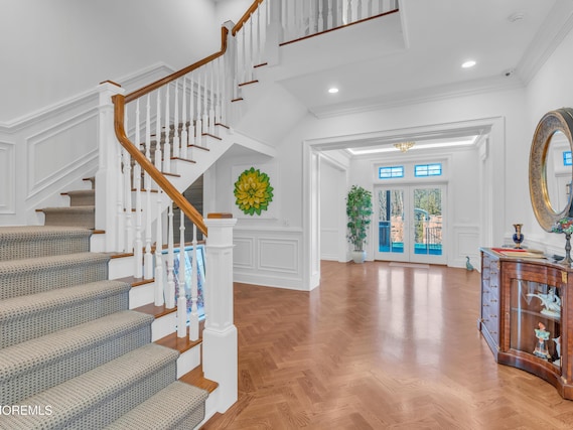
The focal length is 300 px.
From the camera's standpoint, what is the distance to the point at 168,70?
15.0ft

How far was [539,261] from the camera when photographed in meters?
2.43

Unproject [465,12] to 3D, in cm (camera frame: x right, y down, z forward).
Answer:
(152, -172, 258)

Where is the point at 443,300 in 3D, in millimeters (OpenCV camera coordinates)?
(2305, 1262, 4463)

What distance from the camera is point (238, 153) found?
17.2ft

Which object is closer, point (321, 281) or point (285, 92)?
point (285, 92)

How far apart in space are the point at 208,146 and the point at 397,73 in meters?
2.48

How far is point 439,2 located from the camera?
2.47 meters

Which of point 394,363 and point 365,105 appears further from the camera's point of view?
point 365,105

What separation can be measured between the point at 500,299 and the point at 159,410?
2824mm

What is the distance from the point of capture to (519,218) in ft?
12.3

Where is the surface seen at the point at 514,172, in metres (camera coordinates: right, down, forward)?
(2.82, -0.53, 3.80)

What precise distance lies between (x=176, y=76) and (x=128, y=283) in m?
2.22

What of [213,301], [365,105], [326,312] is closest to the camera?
[213,301]

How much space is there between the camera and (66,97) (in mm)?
3274

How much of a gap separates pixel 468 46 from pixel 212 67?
2.93m

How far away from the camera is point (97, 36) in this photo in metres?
3.58

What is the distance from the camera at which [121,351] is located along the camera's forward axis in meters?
1.73

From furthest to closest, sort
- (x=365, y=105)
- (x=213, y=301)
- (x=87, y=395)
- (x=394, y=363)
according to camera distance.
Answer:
(x=365, y=105)
(x=394, y=363)
(x=213, y=301)
(x=87, y=395)

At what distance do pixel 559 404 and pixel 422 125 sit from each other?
3.39 meters

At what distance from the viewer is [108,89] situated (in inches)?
89.5

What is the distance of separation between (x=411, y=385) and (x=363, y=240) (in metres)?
5.97

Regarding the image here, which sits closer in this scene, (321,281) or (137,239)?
(137,239)
